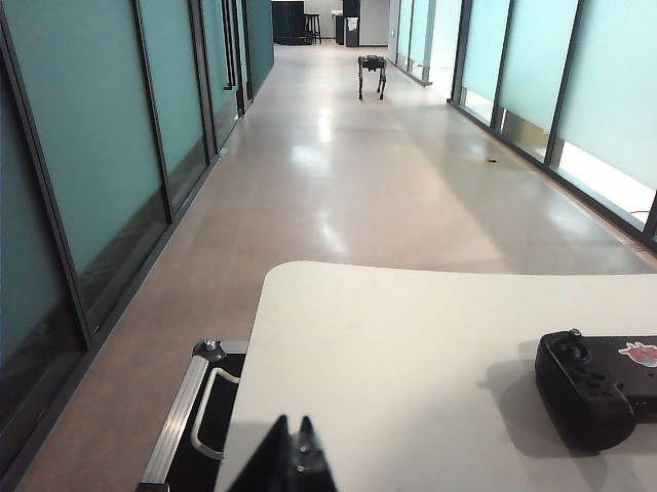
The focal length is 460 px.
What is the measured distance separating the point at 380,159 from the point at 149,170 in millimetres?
1777

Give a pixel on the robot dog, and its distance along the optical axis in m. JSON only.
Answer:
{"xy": [371, 63], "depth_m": 5.271}

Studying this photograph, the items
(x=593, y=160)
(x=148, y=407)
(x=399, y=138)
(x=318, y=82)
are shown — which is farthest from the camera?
(x=318, y=82)

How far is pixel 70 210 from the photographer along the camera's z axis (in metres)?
1.351

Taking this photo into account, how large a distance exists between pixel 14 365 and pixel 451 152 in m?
3.079

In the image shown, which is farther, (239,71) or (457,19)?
(457,19)

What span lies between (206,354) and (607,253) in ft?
6.518

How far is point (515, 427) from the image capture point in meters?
0.379

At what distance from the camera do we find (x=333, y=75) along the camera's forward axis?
6092 millimetres

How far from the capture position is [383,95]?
17.590 feet

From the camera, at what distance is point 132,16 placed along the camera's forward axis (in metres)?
1.790

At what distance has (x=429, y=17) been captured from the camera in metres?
5.569

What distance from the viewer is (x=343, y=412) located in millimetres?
387

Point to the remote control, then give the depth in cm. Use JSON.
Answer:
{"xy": [595, 383], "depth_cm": 36.5}

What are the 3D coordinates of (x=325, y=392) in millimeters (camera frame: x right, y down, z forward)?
(-10, 127, 406)

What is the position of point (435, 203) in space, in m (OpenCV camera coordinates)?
(0.555, -0.247, 2.627)

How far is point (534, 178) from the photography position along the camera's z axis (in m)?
3.006

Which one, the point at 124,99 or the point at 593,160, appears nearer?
the point at 124,99

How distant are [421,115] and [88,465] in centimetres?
421.4
